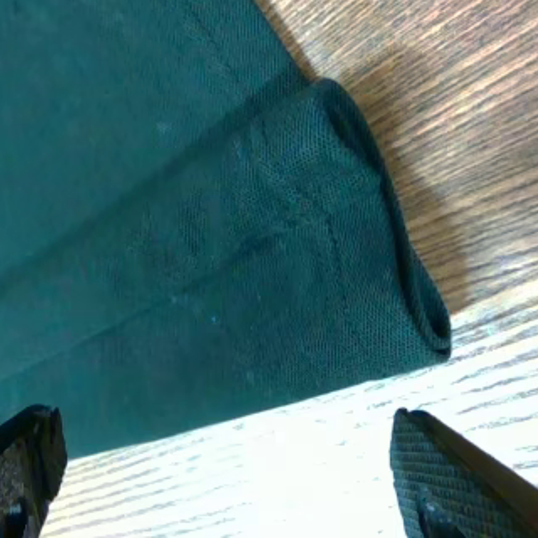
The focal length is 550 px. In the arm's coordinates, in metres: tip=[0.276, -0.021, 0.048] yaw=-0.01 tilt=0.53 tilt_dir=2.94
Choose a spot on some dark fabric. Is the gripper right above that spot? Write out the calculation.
Dark fabric: at (47, 200)
Where the gripper would land: (329, 314)
Gap right in the image ≈ -0.107 m
Gap up in the image ≈ 0.012 m
Image right, in the arm's axes = (cos(yaw), sin(yaw)) = (cos(-0.01), sin(-0.01)) = (1.000, -0.010)
Image up, in the arm's axes = (-sin(yaw), cos(yaw)) = (0.010, 1.000)
Move = gap right × image right + gap up × image up = -0.107 × (1.000, -0.010) + 0.012 × (0.010, 1.000) = (-0.107, 0.013) m
Goal = tip + move = (0.276, -0.021) + (-0.107, 0.013) = (0.169, -0.008) m
Length of the move = √((-0.107)² + 0.013²) = 0.108 m
Lined up (within 0.02 m)? 0.108 ≥ 0.02, so no
